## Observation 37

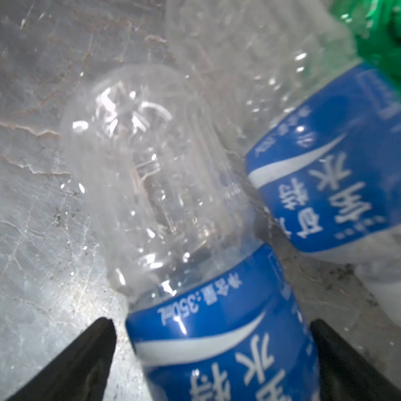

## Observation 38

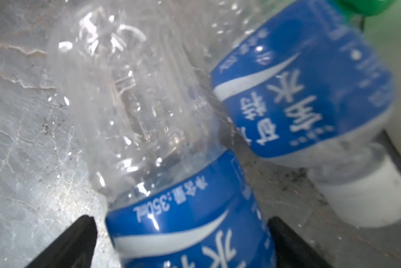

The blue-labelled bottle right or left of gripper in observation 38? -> right
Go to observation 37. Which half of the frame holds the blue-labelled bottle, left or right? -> right
